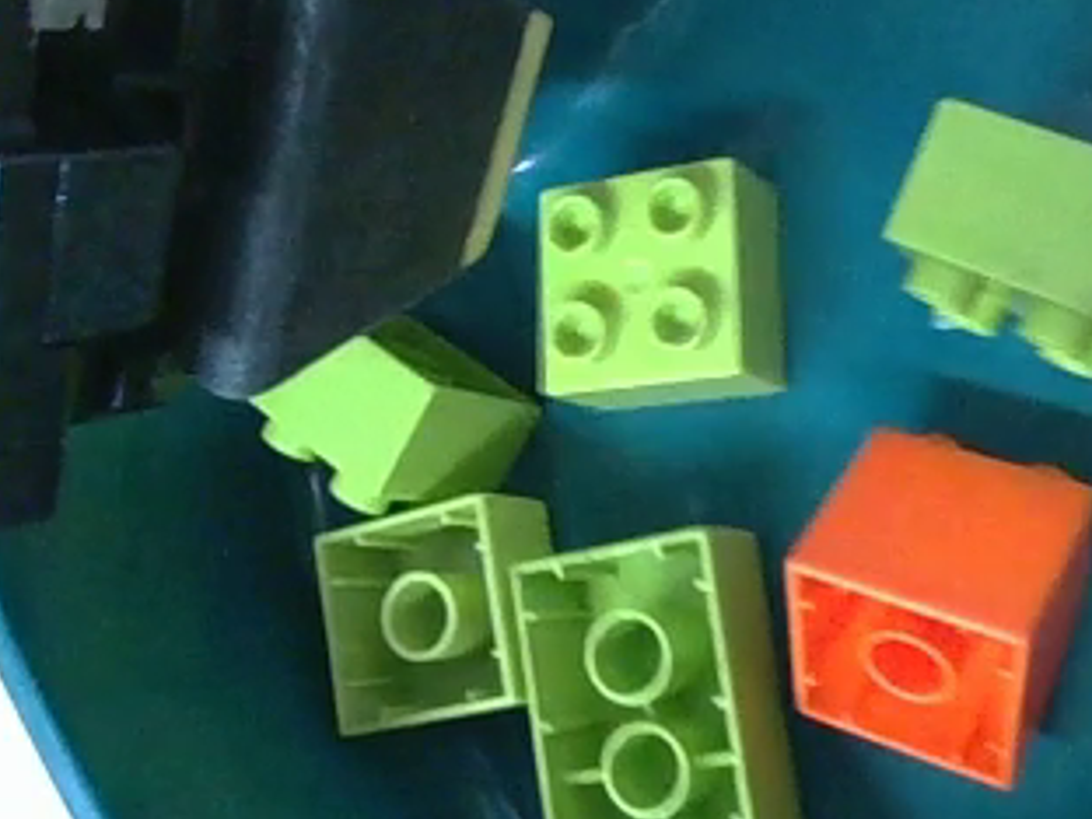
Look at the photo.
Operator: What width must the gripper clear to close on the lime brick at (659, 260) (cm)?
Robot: Approx. 3.5 cm
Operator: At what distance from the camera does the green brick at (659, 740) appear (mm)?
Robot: Approx. 195 mm
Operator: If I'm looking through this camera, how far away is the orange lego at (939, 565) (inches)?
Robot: Approx. 6.8 in
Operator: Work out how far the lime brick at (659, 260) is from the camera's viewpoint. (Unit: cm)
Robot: Approx. 19.6 cm
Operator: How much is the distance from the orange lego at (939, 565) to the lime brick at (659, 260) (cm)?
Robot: Approx. 6.0 cm
